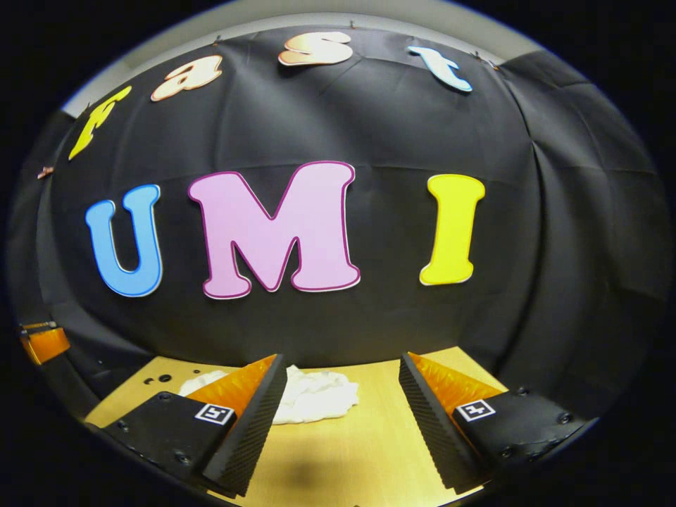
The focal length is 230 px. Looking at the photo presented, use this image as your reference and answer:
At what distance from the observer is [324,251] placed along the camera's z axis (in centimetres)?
47.6

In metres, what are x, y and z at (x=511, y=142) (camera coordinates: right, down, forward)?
(0.567, -0.420, 0.489)

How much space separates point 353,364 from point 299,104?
815 millimetres

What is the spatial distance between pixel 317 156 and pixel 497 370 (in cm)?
99.9

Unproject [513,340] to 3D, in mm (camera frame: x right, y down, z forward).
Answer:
(634, 349, 574)

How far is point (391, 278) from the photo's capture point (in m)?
0.52

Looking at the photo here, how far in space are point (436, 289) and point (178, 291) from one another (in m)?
0.67

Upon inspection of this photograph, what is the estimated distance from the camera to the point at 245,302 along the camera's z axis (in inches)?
19.19

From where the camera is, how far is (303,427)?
359 mm

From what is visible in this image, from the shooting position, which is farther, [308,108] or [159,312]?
[159,312]

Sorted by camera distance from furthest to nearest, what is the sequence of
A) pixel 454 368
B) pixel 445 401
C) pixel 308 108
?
pixel 454 368 > pixel 308 108 > pixel 445 401

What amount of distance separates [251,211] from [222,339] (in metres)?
0.40

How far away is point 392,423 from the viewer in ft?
1.18

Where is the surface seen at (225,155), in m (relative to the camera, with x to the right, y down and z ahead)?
(-0.247, -0.246, 0.413)

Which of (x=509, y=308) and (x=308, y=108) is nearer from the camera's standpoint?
(x=308, y=108)

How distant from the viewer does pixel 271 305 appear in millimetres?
500

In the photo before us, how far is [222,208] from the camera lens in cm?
42.9

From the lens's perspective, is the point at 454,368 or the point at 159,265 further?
the point at 454,368

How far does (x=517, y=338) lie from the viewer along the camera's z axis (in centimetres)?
56.2

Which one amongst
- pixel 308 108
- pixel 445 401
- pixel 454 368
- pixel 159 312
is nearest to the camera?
pixel 445 401

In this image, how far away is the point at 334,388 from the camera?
1.642ft

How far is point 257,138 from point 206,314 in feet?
1.62

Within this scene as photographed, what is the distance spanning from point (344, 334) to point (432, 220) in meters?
0.40
